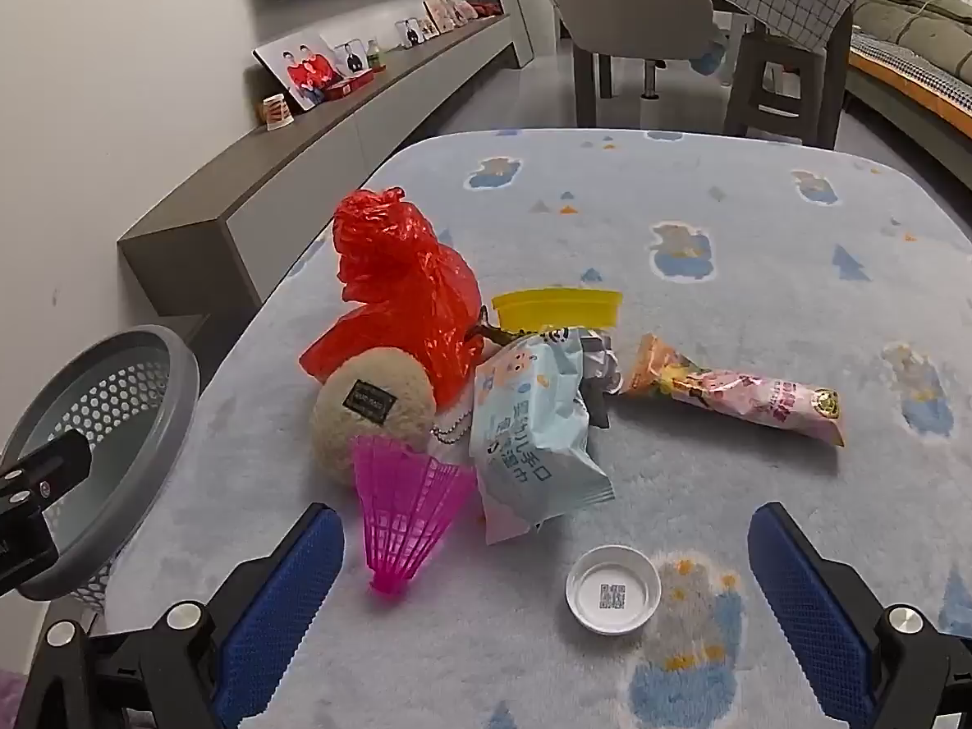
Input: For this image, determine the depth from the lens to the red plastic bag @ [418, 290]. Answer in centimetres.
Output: 27.7 cm or so.
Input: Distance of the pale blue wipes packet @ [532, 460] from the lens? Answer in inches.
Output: Depth: 8.1 in.
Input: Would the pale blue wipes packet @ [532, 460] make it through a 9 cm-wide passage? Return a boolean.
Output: True
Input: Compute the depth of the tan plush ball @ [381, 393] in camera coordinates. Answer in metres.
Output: I'd estimate 0.242 m.
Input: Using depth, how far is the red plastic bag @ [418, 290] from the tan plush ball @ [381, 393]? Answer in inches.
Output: Close to 2.7 in.
